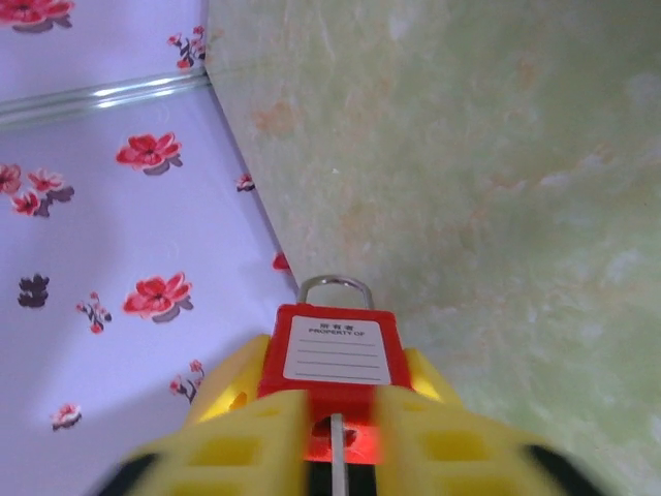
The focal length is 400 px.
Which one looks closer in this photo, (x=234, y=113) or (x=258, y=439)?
(x=258, y=439)

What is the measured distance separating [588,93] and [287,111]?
0.359 meters

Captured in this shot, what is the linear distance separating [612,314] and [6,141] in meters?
0.883

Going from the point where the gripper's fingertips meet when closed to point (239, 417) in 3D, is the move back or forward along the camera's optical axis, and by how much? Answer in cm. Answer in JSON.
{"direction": "back", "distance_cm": 1.7}

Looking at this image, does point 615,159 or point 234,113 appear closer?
point 615,159

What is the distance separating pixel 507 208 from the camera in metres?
0.247

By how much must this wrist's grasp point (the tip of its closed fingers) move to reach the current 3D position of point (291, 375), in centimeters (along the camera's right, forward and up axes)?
(-1.2, 0.5, 0.5)

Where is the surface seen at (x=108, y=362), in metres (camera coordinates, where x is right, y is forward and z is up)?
(-0.381, 0.676, -0.192)

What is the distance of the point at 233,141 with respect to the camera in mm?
826

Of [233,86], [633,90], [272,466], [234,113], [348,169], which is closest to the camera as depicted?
[272,466]

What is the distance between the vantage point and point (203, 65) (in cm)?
79.7

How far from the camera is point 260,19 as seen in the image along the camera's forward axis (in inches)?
17.92

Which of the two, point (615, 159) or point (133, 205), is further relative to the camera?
point (133, 205)

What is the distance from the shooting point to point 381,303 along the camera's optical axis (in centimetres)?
44.4

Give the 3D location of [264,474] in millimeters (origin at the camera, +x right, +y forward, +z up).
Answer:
(-10, 58, -33)

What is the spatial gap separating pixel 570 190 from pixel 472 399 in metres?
0.220

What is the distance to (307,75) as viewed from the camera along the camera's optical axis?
40.8 centimetres

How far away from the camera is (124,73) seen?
2.384 ft

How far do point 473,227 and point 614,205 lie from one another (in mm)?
96

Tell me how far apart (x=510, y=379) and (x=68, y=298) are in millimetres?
692

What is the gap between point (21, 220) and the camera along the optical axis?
0.673 metres

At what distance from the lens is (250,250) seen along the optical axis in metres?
0.793

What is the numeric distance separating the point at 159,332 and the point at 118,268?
0.135 metres

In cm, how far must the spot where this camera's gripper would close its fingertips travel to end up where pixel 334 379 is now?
0.7

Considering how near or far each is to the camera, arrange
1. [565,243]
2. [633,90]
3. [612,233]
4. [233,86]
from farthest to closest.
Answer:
[233,86]
[565,243]
[612,233]
[633,90]

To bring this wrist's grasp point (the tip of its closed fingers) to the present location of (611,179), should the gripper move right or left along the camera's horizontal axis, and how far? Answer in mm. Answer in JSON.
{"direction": "right", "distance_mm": 129}

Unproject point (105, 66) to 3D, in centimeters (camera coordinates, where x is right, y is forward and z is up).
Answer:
(-39.5, 69.1, 31.6)
